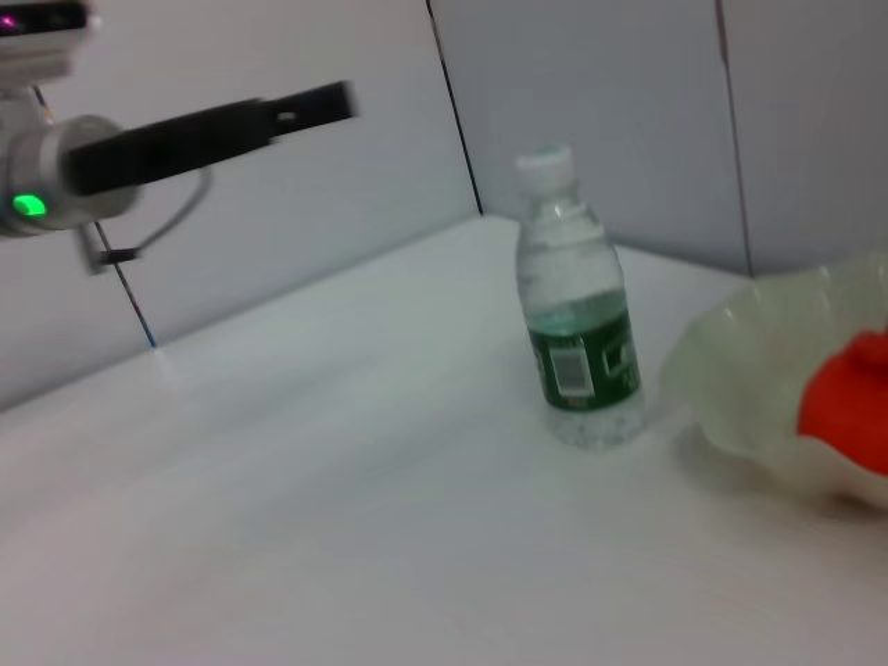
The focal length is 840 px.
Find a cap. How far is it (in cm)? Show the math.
Location: (547, 172)
Edges: (522, 179), (575, 164)
Apparent size = √((575 - 522)² + (179 - 164)²) = 55 px
Actual size ≈ 3.0 cm
Depth = focal length · actual size / apparent size = 840 · 3.0 / 55 = 45.8 cm
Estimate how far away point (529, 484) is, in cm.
48.9
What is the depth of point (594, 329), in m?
0.465
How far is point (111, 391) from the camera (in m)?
0.787
